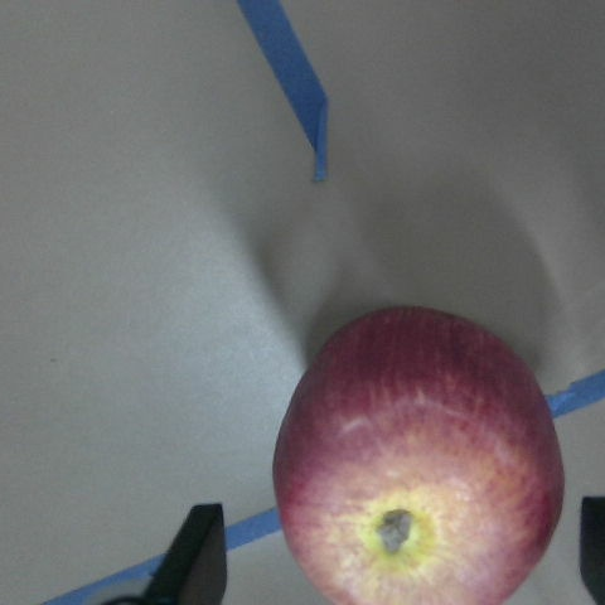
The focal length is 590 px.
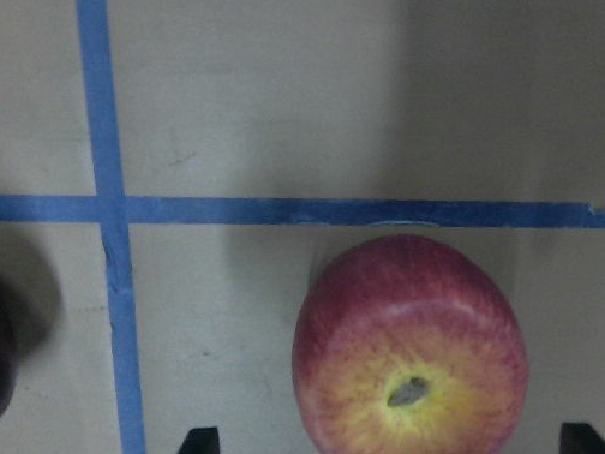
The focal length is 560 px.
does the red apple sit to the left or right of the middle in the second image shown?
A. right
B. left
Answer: A. right
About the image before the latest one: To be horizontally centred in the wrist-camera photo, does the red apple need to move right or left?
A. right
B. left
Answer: B. left
